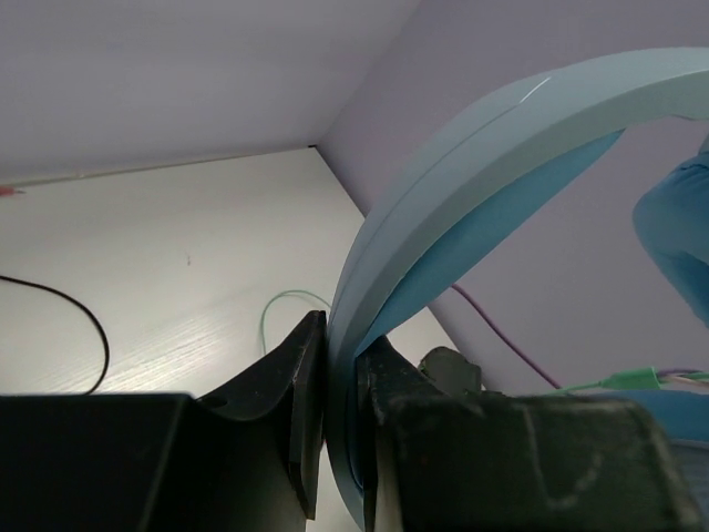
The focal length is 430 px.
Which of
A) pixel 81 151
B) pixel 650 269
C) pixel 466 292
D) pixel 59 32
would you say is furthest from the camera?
pixel 466 292

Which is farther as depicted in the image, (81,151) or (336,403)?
(81,151)

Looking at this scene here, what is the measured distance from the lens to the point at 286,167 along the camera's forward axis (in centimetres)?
96.5

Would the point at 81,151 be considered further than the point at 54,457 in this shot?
Yes

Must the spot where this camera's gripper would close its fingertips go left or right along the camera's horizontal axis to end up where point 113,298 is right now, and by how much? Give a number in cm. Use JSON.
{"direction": "left", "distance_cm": 34.1}

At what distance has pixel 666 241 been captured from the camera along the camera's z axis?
0.447ft

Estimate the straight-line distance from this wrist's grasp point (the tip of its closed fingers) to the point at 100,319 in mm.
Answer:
559

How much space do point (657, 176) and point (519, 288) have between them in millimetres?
305

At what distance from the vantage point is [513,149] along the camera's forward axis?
86 mm

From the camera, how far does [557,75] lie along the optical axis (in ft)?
0.31

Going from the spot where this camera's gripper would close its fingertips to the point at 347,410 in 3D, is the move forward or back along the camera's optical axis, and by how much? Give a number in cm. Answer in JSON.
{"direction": "back", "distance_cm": 3.6}

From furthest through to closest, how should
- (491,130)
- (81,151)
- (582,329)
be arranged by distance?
(582,329), (81,151), (491,130)

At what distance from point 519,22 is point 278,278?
605mm

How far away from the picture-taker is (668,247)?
137 millimetres

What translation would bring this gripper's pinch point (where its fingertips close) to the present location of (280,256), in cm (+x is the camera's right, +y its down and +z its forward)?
(-14.1, -4.6, 67.8)

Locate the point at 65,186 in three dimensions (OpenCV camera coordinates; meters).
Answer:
(-0.445, -0.130, 0.653)

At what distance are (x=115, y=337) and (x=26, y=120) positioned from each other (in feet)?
0.99

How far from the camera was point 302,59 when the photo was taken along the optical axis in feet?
2.52

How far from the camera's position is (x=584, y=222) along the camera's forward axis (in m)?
0.76

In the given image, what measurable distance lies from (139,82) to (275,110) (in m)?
0.29

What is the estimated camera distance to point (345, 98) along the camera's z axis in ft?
3.16

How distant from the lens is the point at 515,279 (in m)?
0.87

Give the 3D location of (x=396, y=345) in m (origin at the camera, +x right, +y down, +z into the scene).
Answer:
(0.077, 0.147, 0.875)

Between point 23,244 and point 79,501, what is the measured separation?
27.61 inches

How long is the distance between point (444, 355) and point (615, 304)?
0.47 meters

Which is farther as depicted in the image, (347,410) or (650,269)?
(650,269)

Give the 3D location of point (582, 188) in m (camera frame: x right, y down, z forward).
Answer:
(0.387, -0.143, 0.741)
